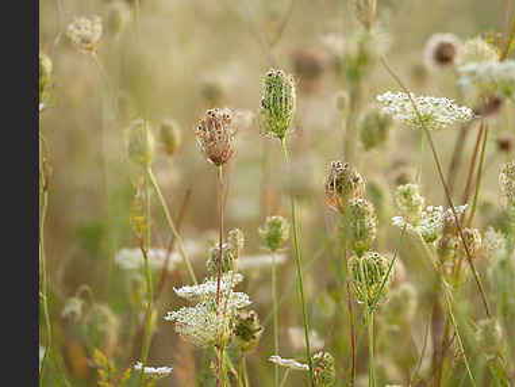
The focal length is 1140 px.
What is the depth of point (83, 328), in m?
1.115
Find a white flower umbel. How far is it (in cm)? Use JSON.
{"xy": [506, 73], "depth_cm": 82.2}
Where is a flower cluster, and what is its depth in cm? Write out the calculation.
Pixel: (425, 110)
Edge pixels: (379, 102), (472, 117)
Apparent size = √((472 - 379)² + (117 - 102)²) = 94 px
Actual size ≈ 7.4 cm
Distance = focal length · actual size / apparent size = 1140 · 7.4 / 94 = 89.7 cm
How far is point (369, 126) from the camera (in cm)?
114.9
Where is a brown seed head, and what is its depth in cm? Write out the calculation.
Pixel: (216, 135)
Edge pixels: (215, 108), (218, 165)
Apparent size = √((218 - 215)² + (165 - 108)²) = 57 px
Actual size ≈ 4.4 cm
Distance = focal length · actual size / apparent size = 1140 · 4.4 / 57 = 88.0 cm
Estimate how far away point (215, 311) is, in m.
0.851
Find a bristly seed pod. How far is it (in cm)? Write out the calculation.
Pixel: (277, 103)
Edge pixels: (277, 137), (279, 71)
Apparent size = √((279 - 277)² + (137 - 71)²) = 66 px
Actual size ≈ 5.2 cm
Distance = focal length · actual size / apparent size = 1140 · 5.2 / 66 = 89.8 cm
